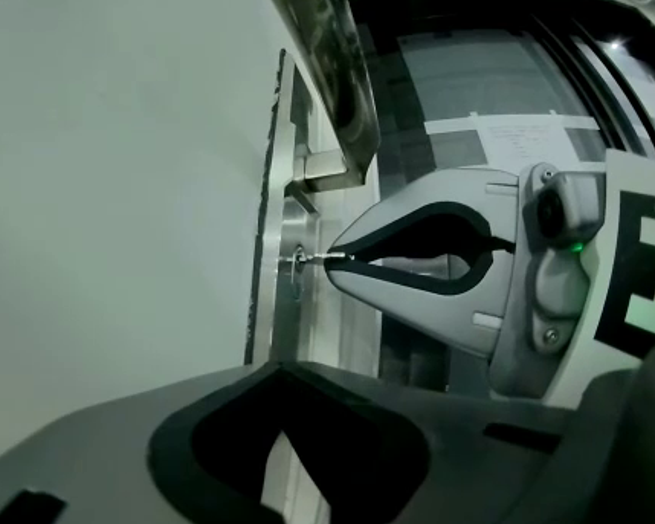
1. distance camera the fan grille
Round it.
I can't find the fan grille in this picture.
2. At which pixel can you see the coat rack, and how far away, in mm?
No coat rack in view, so I can't say.
